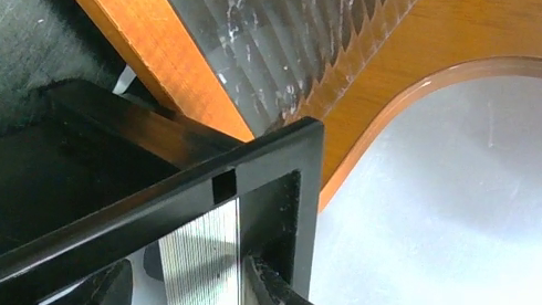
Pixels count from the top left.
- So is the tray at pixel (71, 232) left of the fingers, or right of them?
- left
